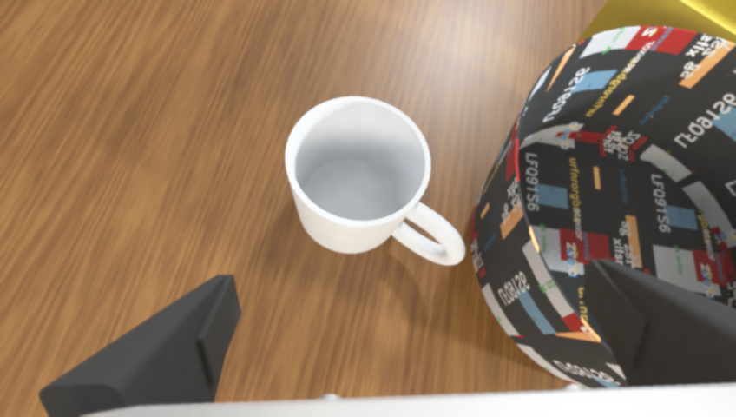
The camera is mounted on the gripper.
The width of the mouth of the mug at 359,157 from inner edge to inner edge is 6.5 cm.
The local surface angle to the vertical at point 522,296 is 8°.
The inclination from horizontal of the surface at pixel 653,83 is 82°.
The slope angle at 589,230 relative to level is 0°.
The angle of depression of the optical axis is 67°.
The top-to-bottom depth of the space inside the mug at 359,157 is 5.5 cm.
